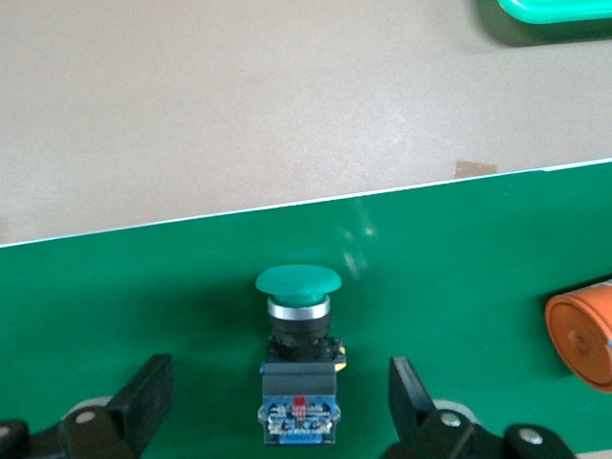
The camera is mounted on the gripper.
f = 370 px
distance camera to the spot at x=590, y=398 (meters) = 0.19
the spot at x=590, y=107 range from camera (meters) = 0.25
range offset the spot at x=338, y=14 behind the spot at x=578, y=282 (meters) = 0.06
